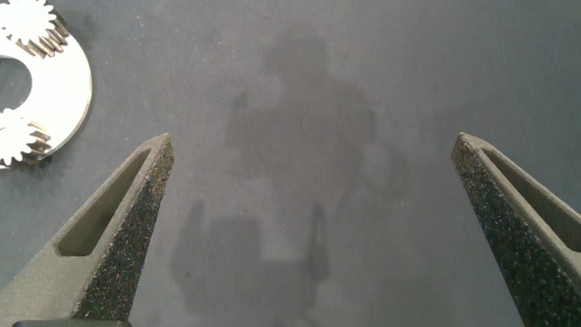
Report the depth value at point (418, 25).
36.4 cm

Now find how far point (225, 251) is from point (121, 93).
16.3 cm

Next, the distance between point (168, 169) and point (418, 25).
32.7 cm

I want the one farther from the camera, point (225, 251) or point (168, 169).
Point (225, 251)

